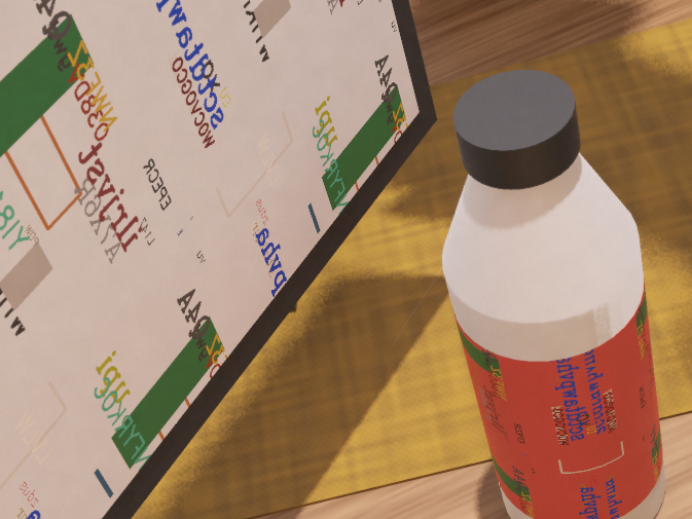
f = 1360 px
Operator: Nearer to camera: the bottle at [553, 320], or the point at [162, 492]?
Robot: bottle at [553, 320]
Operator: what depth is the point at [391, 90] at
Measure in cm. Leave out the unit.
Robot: 43.0
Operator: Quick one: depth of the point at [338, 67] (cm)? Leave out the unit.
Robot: 40.2
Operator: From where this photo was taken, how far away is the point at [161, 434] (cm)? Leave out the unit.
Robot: 37.5
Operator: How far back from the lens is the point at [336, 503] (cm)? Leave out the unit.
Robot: 46.3
